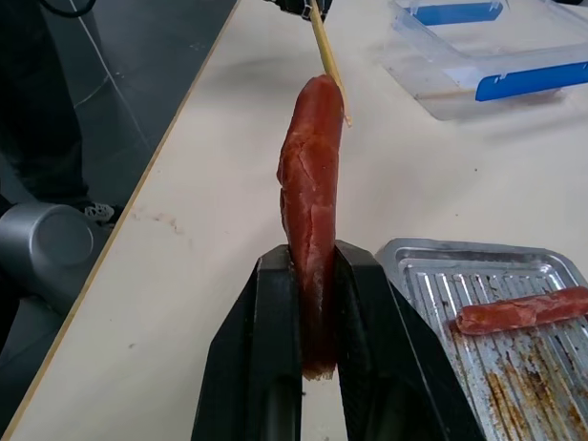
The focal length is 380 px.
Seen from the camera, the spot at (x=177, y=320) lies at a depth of 21.1 centimetres.
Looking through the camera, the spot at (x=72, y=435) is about 16.7 centimetres away.
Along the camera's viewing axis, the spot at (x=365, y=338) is 6.2 centimetres out.
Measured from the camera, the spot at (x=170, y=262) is 23.3 centimetres away.
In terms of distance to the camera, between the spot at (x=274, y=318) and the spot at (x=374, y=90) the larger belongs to the spot at (x=374, y=90).
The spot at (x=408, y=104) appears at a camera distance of 38.0 centimetres.
